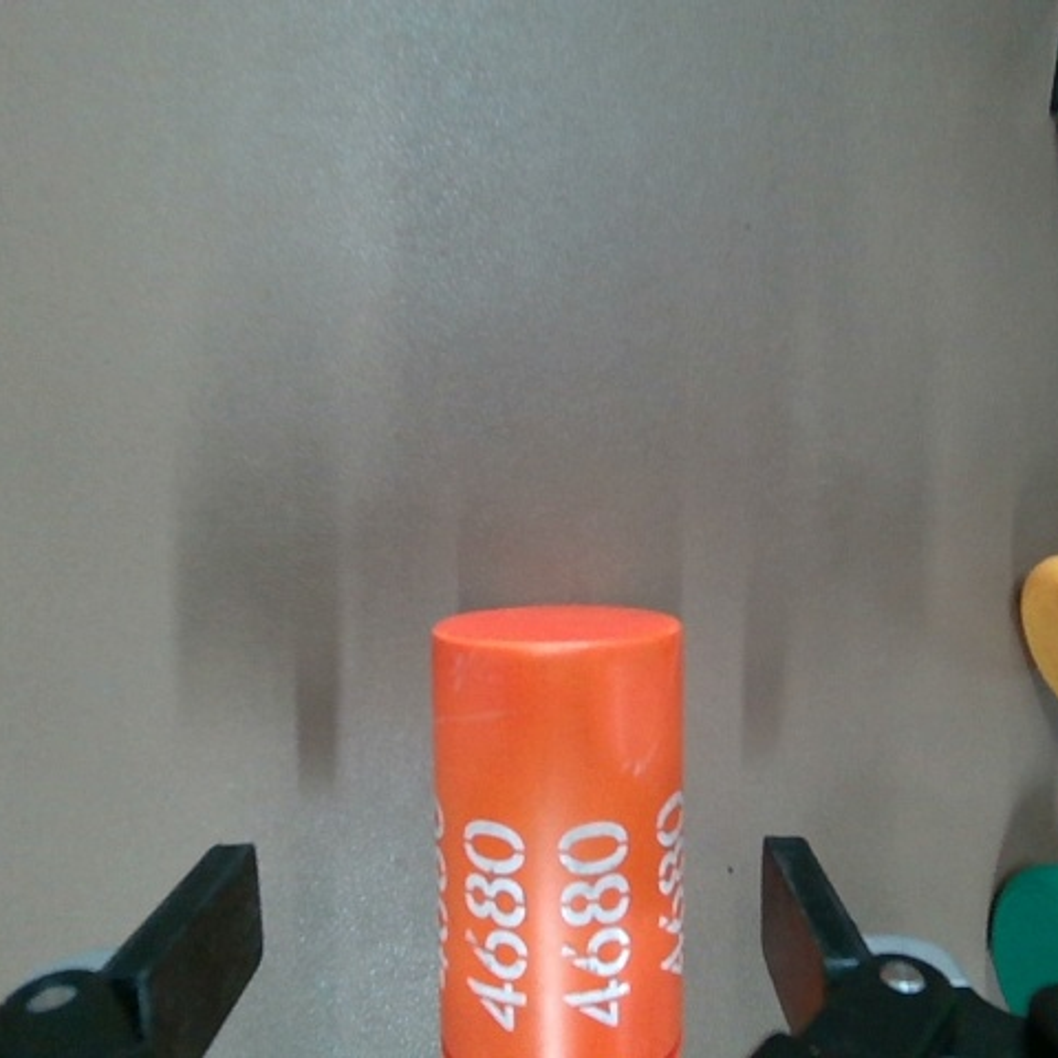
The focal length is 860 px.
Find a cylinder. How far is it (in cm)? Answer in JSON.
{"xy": [558, 699], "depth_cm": 13.3}
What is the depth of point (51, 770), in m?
0.173
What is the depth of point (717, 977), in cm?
18.5
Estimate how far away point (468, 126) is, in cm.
17.3
